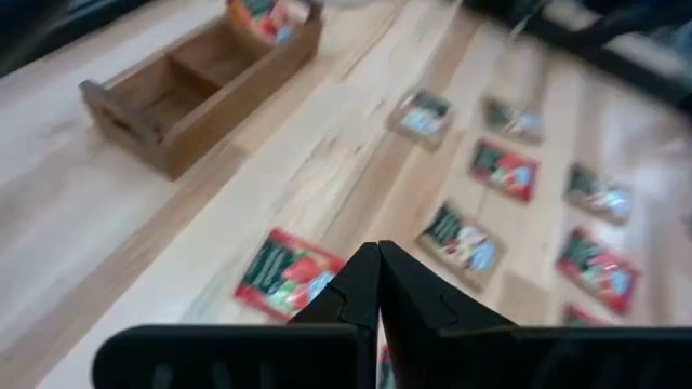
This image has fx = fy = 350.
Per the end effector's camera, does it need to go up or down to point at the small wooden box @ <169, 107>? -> up
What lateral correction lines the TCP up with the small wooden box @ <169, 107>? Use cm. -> left by 18.2 cm
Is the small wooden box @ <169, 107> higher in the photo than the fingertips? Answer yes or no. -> yes
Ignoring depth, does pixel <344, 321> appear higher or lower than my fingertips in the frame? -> lower
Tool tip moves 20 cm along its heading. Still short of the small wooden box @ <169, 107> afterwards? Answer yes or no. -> yes
